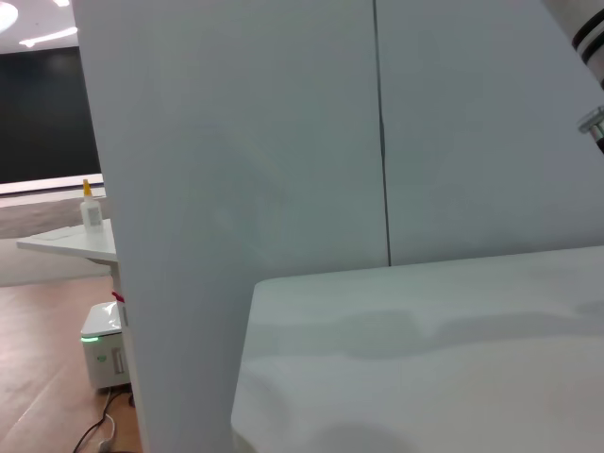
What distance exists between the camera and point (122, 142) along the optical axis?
0.781 metres

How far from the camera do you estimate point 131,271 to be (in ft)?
2.712

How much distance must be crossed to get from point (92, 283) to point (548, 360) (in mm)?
3528

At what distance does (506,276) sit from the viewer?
0.772 meters

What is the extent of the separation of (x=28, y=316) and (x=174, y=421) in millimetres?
2599

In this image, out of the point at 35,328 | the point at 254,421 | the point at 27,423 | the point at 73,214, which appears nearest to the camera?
the point at 254,421

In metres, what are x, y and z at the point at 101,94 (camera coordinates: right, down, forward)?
(-0.275, -0.177, 0.764)

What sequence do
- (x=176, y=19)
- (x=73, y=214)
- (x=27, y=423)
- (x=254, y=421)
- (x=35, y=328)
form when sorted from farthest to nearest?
(x=73, y=214)
(x=35, y=328)
(x=27, y=423)
(x=176, y=19)
(x=254, y=421)

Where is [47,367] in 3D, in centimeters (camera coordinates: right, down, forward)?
(-112.1, 60.1, 248.2)

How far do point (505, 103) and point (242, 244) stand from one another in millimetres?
426

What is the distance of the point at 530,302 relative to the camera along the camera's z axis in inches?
26.53

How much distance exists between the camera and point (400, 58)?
0.783 meters

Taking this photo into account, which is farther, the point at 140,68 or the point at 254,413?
the point at 140,68

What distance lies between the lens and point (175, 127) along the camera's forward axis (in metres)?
0.782

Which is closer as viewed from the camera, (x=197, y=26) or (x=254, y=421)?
(x=254, y=421)

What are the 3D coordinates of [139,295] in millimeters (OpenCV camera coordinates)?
(-247, 99, 837)

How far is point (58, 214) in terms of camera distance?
16.449ft

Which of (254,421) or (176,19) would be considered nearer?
(254,421)

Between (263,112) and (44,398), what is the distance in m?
1.898

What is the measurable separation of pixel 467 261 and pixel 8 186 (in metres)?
5.173

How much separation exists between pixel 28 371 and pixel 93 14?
84.29 inches

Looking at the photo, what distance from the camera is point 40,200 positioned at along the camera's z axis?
546.1 cm

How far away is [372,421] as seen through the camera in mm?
446
